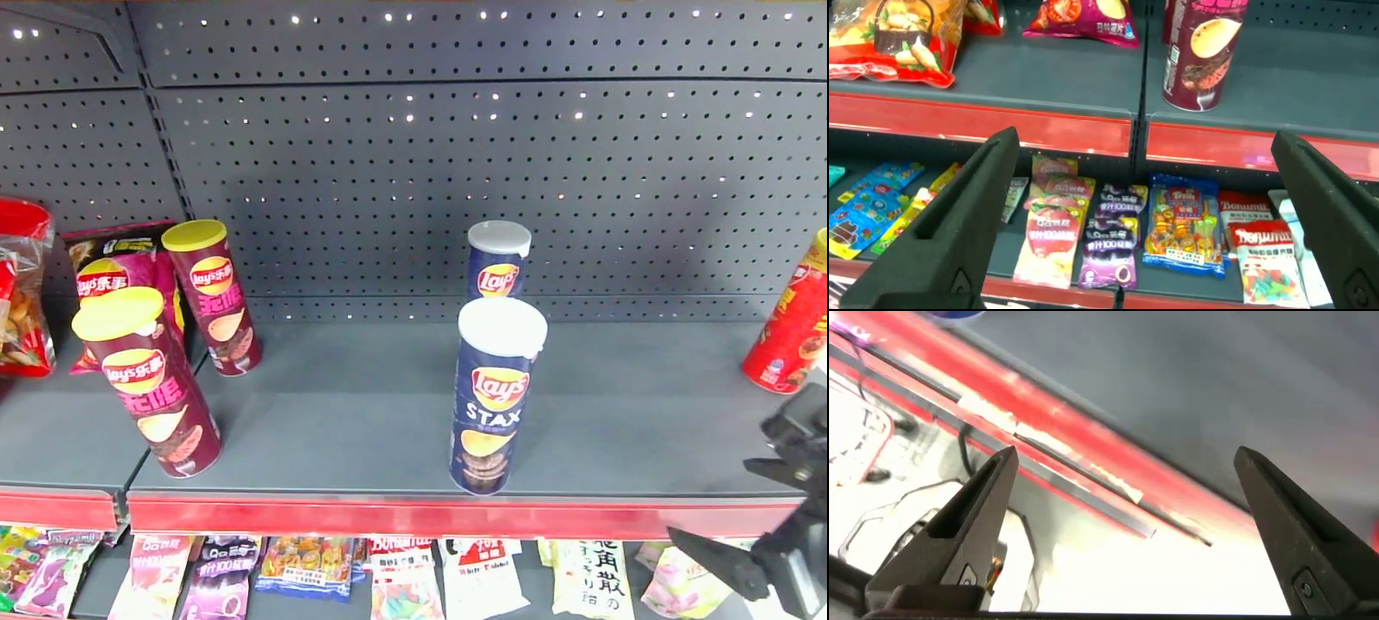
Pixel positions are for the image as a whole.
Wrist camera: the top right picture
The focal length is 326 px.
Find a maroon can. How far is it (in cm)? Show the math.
Pixel: (1205, 29)
Edge pixels: (1171, 35), (1236, 41)
Apparent size = sqrt((1236 - 1171)^2 + (41 - 35)^2) = 65 px
Physical size ≈ 6.3 cm
Distance = focal length * physical size / apparent size = 326 * 6.3 / 65 = 31.6 cm
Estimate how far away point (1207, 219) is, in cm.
69.5
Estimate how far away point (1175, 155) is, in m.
0.34
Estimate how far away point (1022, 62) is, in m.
0.40
